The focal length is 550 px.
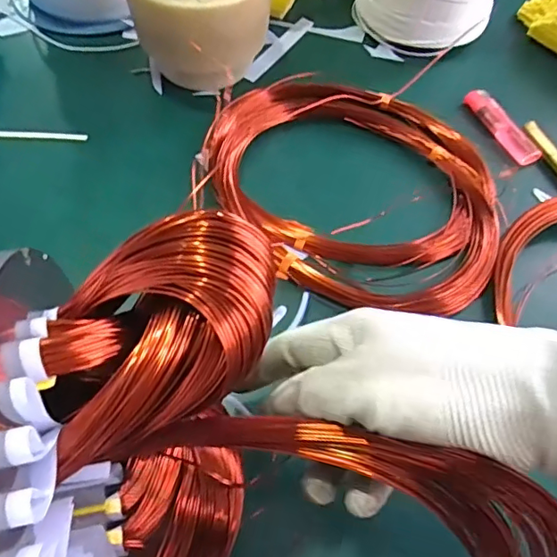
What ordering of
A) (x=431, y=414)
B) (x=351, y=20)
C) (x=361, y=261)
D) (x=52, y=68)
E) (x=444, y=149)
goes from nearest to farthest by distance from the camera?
(x=431, y=414) → (x=361, y=261) → (x=444, y=149) → (x=52, y=68) → (x=351, y=20)

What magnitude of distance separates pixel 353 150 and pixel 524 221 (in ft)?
0.44

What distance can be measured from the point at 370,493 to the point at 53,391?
0.15 meters

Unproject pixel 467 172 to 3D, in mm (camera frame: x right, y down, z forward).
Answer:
(139, -78, 401)

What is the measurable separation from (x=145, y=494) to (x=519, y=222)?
29.5 centimetres

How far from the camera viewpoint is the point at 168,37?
394 mm

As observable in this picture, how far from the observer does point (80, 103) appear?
44.1 centimetres

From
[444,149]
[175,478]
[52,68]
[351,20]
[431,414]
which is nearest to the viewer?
[431,414]

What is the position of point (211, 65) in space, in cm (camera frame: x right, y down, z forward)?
(-5.0, -15.9, 40.7)

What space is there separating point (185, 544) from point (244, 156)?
27.7 cm

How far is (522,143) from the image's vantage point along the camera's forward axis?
427 millimetres

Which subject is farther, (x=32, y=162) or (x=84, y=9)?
(x=84, y=9)

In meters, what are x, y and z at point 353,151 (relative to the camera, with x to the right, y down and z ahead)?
(0.057, -0.098, 0.420)

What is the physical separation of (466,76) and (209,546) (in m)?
0.43

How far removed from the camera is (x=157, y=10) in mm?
377

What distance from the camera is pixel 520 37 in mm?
510

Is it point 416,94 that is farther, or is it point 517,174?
point 416,94

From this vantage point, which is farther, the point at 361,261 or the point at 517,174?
the point at 517,174

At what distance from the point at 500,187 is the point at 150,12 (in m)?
0.28

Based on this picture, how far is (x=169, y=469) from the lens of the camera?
0.23 metres

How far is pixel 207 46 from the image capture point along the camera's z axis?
0.39 m

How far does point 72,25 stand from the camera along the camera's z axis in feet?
1.61

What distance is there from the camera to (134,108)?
1.439 feet
